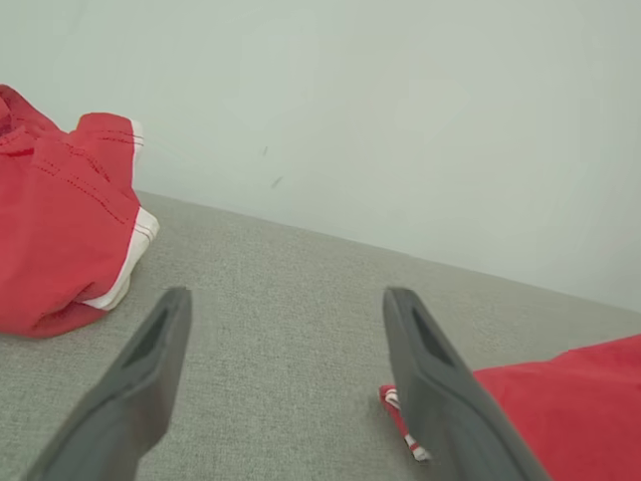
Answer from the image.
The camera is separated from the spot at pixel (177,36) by 53.0 cm.
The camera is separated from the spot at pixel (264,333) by 30.4 cm.
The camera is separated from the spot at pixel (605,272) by 78.6 cm.
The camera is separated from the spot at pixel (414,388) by 8.3 cm.
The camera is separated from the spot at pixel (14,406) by 20.0 cm.
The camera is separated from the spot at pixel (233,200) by 61.4 cm.
